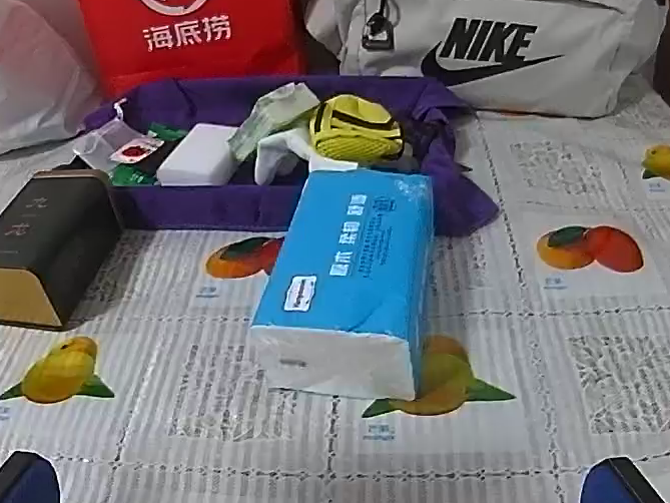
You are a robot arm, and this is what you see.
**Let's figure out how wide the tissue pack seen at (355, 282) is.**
Looks like 9.2 cm.

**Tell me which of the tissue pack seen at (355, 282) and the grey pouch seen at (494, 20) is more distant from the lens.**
It would be the grey pouch.

